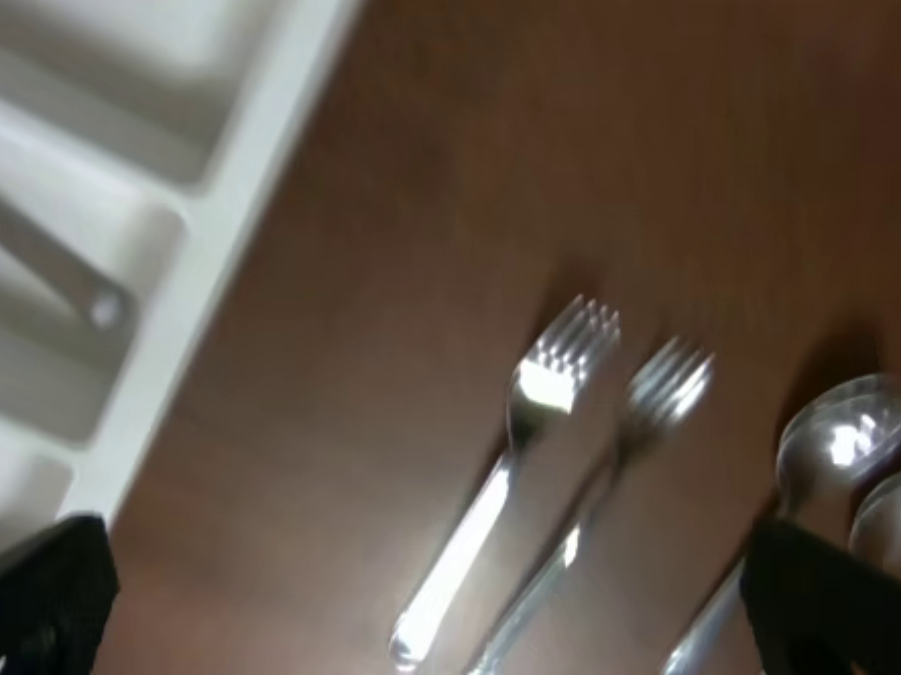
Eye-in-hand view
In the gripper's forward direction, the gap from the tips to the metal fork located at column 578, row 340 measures 183 mm.
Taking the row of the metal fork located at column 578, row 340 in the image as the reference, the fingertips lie below it.
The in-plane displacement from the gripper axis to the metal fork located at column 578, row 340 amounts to 67 mm right and 61 mm down.
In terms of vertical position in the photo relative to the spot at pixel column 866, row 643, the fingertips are further up.
